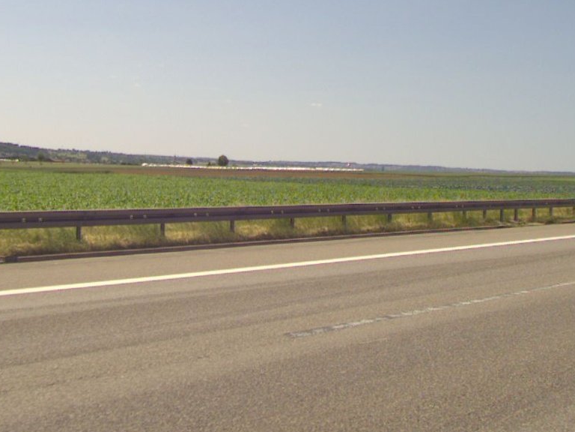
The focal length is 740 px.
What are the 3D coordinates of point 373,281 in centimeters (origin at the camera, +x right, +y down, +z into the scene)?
(121, 89, 1094)

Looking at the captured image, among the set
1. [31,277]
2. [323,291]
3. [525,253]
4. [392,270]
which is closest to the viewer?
[323,291]

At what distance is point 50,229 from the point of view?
13821 mm

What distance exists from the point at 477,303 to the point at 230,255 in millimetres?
5871

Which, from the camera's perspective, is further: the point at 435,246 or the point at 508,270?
the point at 435,246

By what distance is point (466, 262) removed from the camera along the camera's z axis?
13.8m

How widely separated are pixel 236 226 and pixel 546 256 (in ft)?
24.3

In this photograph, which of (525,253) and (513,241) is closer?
(525,253)

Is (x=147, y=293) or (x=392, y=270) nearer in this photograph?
(x=147, y=293)

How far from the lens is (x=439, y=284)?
1083cm

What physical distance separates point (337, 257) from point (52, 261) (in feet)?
17.1

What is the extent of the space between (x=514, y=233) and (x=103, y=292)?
47.2 feet

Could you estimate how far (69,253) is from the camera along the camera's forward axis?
42.7 feet

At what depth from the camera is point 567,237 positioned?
20.1 m

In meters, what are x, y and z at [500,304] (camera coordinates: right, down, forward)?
(2.47, 1.00, 9.17)

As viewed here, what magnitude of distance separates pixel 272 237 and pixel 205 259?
369cm

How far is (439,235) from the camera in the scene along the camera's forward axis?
20013mm

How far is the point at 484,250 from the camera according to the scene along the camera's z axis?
1618 cm

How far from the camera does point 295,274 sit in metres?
11.6

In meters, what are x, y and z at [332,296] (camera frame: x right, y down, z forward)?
(0.53, 0.96, 9.46)

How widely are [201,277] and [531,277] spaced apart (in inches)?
199

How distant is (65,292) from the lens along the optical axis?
9181mm

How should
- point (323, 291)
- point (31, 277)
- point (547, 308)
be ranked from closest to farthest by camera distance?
point (547, 308) < point (323, 291) < point (31, 277)
